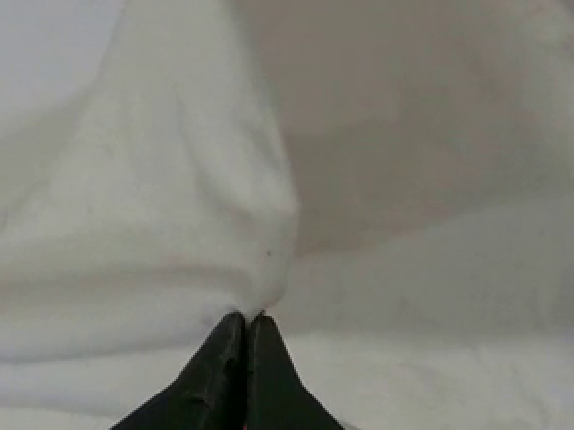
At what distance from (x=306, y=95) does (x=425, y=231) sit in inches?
2.63

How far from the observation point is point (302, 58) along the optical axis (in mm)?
286

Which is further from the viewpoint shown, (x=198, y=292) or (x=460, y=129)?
(x=460, y=129)

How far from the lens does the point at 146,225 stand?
0.225 metres

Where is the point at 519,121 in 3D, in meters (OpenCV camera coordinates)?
(0.079, -0.032, 0.264)

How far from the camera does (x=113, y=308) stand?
0.231 m

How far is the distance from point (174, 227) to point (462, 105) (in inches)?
4.56

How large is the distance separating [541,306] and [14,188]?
24.6 cm

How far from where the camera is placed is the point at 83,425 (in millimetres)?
359

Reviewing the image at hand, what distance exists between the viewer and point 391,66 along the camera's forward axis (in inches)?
11.08

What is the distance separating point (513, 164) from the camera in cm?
26.6

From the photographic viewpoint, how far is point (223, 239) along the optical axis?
0.204 metres

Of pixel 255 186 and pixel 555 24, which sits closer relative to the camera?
pixel 255 186

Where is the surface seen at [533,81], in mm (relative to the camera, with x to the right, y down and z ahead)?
(82, -45, 260)

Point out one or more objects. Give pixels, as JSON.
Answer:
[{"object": "shirt", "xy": [283, 158]}]

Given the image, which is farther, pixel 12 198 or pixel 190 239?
pixel 12 198

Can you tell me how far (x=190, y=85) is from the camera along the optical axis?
20.3 centimetres
